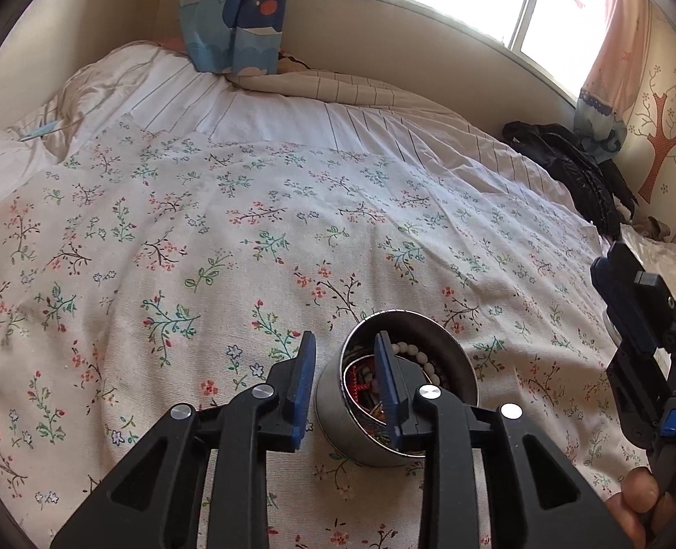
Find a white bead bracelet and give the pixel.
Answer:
(418, 355)

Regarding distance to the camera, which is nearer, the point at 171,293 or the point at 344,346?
the point at 344,346

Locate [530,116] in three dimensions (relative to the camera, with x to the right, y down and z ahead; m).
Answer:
(0.838, -0.686, 0.823)

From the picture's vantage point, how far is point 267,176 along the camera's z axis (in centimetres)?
32.8

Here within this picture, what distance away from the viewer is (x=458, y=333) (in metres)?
0.219

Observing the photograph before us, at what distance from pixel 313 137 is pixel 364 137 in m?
0.114

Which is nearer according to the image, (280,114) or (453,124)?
(280,114)

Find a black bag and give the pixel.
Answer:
(572, 168)

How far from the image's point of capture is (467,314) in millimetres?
226

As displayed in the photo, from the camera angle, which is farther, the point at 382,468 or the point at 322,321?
the point at 322,321

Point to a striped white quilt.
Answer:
(299, 118)

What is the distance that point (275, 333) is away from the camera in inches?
7.32

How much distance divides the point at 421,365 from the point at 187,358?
16.3 centimetres

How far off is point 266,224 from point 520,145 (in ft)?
3.068

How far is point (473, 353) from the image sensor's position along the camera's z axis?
201mm

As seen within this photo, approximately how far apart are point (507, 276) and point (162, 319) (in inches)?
13.40

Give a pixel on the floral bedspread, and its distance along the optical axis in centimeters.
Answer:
(255, 229), 24.6 centimeters

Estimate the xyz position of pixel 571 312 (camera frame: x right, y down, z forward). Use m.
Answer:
(0.306, 0.052, 0.260)

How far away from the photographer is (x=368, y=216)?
0.956 ft

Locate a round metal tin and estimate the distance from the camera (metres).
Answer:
(454, 360), 0.176 metres

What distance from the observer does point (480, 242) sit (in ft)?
1.055

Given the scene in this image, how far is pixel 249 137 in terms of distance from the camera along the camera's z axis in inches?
16.93
